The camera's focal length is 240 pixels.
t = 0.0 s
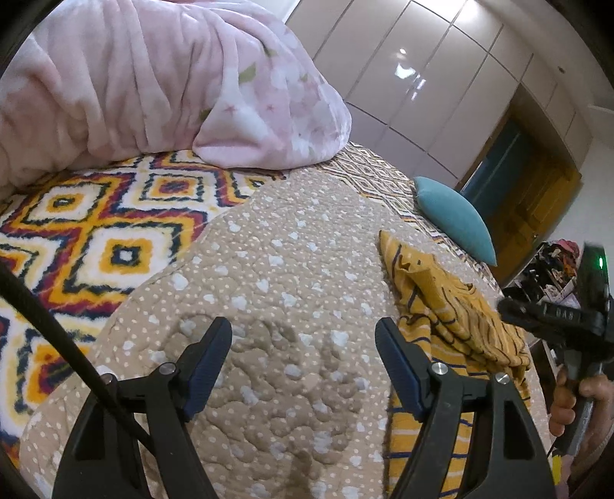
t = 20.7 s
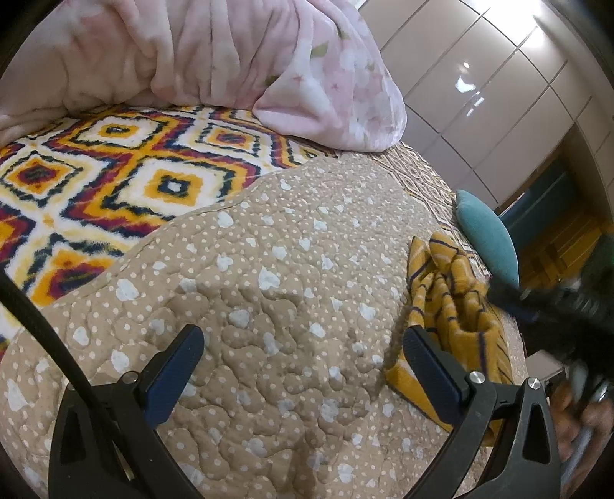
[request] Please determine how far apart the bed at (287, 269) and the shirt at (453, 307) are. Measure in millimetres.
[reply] About 177 millimetres.
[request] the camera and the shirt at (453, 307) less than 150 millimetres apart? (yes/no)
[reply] No.
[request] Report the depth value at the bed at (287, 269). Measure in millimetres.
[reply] About 184 millimetres.
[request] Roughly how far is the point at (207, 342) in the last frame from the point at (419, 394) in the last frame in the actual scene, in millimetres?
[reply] About 166 millimetres.
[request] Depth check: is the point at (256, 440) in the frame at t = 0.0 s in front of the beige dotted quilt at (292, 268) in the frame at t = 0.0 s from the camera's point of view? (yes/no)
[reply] Yes.
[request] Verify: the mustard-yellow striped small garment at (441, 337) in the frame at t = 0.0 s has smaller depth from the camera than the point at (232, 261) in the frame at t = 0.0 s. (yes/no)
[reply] No.
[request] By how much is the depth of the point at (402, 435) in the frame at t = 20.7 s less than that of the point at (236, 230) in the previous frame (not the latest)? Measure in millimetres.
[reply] 99 millimetres.
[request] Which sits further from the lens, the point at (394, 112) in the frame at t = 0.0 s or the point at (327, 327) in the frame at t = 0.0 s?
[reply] The point at (394, 112) in the frame at t = 0.0 s.
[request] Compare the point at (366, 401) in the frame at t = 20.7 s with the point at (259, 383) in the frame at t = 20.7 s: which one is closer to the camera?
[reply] The point at (259, 383) in the frame at t = 20.7 s.
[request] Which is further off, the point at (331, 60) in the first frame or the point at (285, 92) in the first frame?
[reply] The point at (331, 60) in the first frame.
